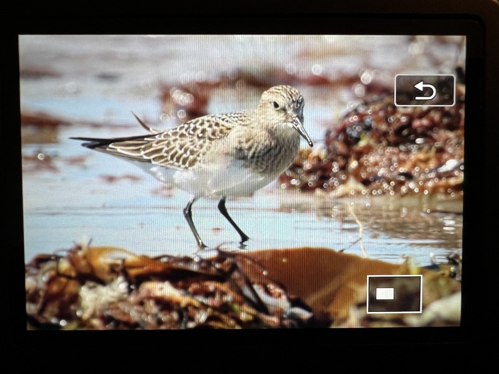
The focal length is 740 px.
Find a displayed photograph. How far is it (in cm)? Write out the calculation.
Position in the image: (243, 181)
Opposite edges: (24, 181), (461, 181)
Apparent size = 461 - 24 = 437 px
Actual size: about 6.3 cm
Distance from the camera = focal length * actual size / apparent size = 740 * 6.3 / 437 = 10.7 cm
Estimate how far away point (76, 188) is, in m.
0.106
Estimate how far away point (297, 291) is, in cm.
10.8
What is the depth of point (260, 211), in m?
0.107
